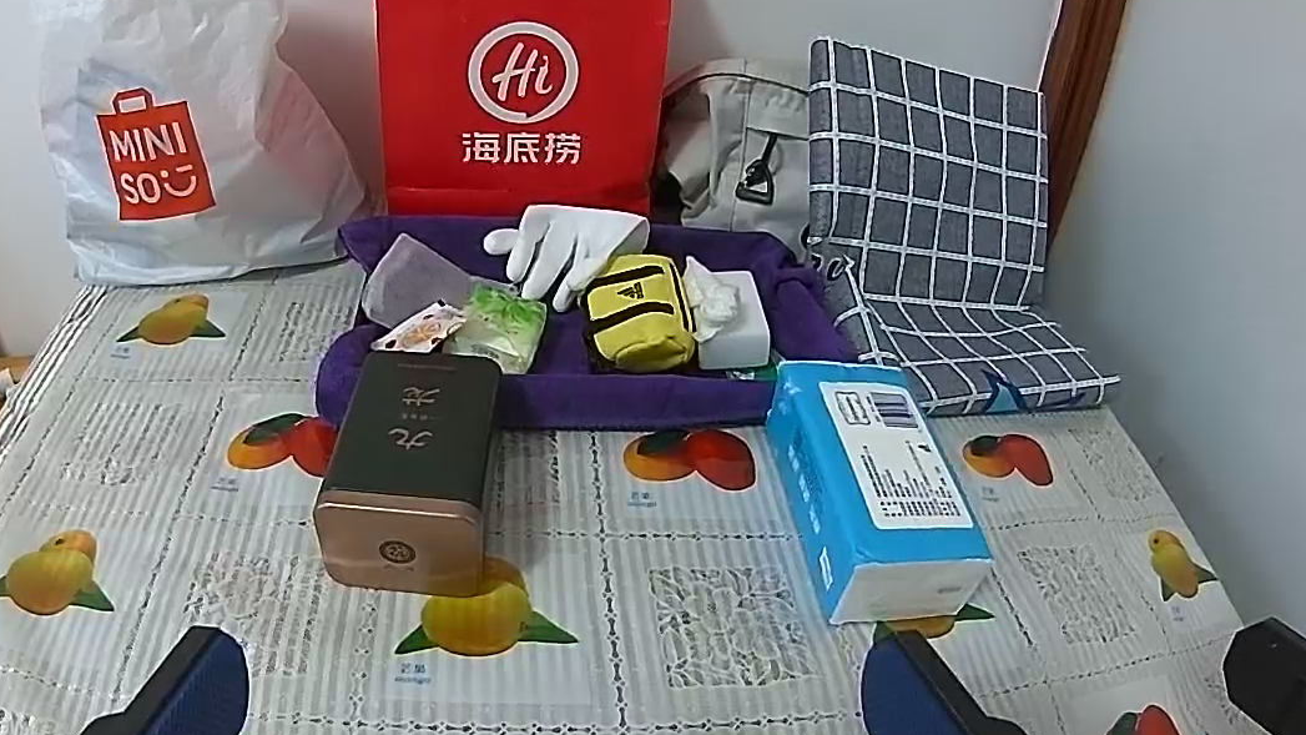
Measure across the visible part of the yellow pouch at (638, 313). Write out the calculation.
Actual size ≈ 7.0 cm
Endpoints: (588, 321), (689, 306)
Size in pixels = sqrt((689 - 588)^2 + (321 - 306)^2) = 102 px
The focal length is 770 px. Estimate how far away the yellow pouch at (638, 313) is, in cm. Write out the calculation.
Distance = focal length * actual size / size in pixels = 770 * 7.0 / 102 = 52.8 cm
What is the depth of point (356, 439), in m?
0.37
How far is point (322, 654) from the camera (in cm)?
34.6
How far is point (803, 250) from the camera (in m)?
0.64
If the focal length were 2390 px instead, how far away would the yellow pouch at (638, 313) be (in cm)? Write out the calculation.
Distance = focal length * actual size / size in pixels = 2390 * 7.0 / 102 = 164.0 cm
